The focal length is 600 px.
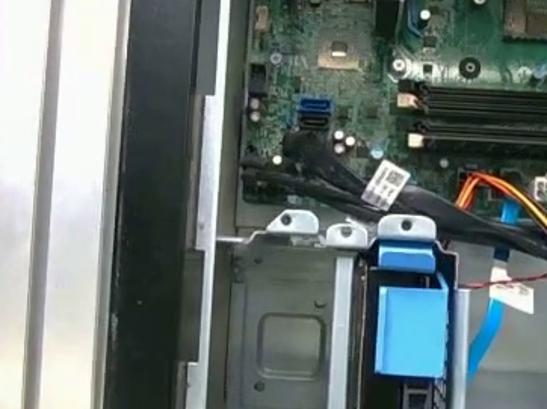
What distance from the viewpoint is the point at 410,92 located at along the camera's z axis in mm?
301

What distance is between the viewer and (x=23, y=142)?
1.197ft

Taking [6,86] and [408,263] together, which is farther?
[6,86]

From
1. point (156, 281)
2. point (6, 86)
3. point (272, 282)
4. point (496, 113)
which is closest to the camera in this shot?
point (156, 281)

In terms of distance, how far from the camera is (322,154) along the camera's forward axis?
26.6 cm

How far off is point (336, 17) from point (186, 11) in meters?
0.171

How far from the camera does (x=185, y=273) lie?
17.0cm

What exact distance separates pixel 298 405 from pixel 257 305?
0.195 ft

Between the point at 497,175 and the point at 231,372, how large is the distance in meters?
0.177

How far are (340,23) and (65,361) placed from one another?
24.4 cm

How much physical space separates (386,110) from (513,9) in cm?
8.8

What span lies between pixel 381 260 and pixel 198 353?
5.9cm

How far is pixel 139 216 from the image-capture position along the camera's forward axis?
17.0 cm

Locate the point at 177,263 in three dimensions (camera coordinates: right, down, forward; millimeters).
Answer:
(-26, 16, 168)

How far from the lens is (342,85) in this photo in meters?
0.323

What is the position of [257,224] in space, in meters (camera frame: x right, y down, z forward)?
(-0.008, 0.011, 0.331)

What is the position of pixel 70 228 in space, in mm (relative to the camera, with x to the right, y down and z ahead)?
(-115, 14, 357)

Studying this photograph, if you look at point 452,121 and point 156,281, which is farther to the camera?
point 452,121

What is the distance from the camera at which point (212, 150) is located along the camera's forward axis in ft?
0.575

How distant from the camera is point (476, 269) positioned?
273 mm

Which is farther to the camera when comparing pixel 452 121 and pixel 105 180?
pixel 105 180

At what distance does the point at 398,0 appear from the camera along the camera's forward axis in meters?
0.258

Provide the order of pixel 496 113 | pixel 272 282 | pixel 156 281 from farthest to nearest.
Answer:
pixel 272 282, pixel 496 113, pixel 156 281
